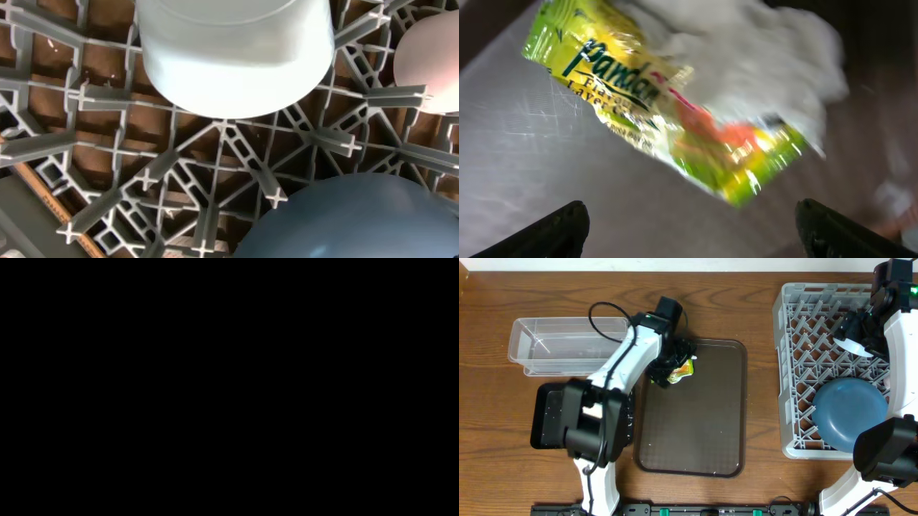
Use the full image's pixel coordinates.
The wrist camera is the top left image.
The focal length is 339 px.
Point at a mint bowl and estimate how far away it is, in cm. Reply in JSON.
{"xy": [234, 30], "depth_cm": 15.7}
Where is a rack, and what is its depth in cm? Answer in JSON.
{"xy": [203, 186], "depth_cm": 27.0}
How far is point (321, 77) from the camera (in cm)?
19.2
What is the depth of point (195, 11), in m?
0.157
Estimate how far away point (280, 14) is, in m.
0.158
